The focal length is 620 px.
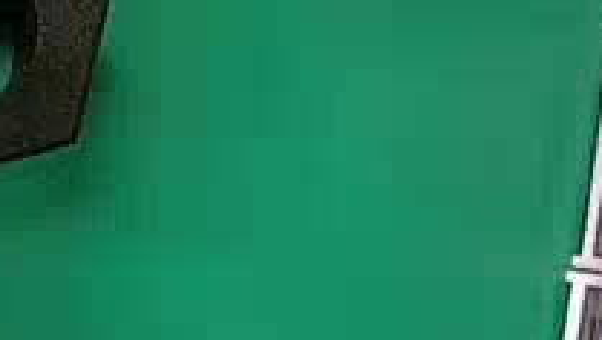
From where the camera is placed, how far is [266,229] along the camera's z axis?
28.5 cm

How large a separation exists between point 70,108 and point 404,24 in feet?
0.609

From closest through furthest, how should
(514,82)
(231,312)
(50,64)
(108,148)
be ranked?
(50,64) → (108,148) → (231,312) → (514,82)

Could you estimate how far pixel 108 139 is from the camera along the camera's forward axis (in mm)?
257

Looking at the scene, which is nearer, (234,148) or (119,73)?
(119,73)

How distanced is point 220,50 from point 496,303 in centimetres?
21.3

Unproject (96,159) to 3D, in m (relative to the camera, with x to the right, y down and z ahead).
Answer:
(-0.083, -0.004, 0.255)

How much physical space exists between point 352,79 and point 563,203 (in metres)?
0.175

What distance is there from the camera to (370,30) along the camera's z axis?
12.32 inches

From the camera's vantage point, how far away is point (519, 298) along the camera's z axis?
0.368 m

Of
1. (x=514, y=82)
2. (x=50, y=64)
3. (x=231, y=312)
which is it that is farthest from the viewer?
(x=514, y=82)

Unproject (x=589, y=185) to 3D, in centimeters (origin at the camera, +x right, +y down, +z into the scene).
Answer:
(18.9, 1.0, 40.3)

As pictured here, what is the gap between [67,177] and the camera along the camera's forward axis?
251mm

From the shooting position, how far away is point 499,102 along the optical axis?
35.9 cm

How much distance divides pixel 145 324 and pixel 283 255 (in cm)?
6.8

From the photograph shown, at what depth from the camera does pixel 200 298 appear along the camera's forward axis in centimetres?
27.1

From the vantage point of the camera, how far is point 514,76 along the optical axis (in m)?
0.366

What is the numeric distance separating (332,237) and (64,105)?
14.6cm

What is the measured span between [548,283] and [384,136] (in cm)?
15.6

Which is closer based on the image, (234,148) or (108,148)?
(108,148)

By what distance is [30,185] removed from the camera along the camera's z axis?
24.5 centimetres

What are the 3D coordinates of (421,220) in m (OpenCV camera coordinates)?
(0.064, 0.027, 0.328)

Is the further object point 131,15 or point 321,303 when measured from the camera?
point 321,303
